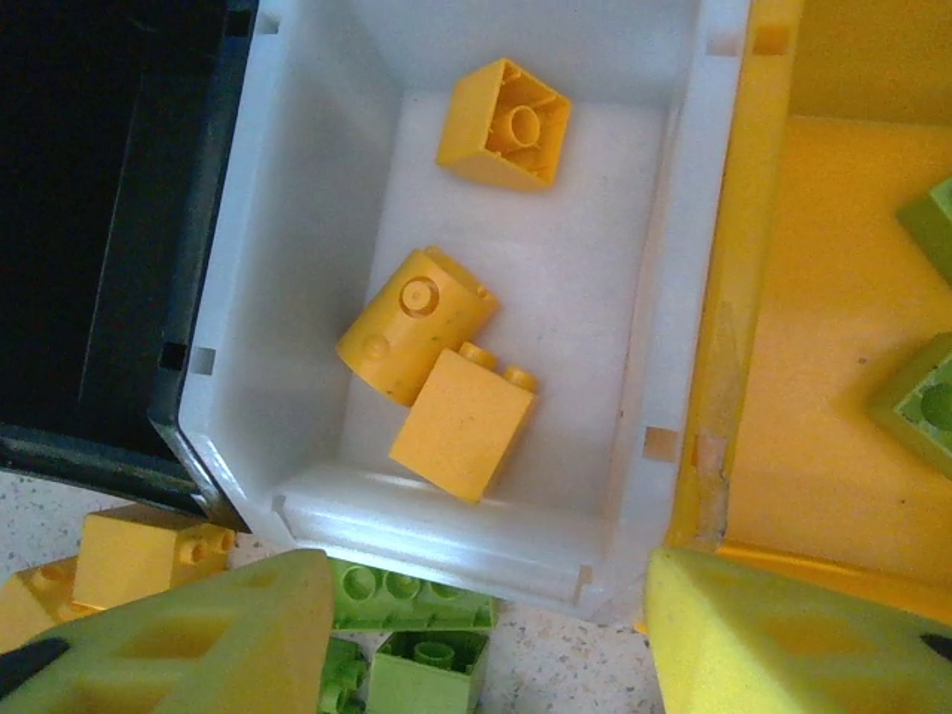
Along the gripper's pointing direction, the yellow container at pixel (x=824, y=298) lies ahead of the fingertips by 11.0 centimeters.
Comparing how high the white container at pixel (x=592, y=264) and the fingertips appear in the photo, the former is higher.
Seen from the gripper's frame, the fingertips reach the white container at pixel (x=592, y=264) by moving 3.8 centimeters to the right, 1.3 centimeters up and 13.0 centimeters forward.
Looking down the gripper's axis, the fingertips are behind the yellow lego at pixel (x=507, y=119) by 13.6 centimeters.
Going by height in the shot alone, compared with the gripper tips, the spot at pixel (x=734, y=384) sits higher.
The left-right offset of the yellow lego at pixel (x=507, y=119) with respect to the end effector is 0.8 centimeters to the right.
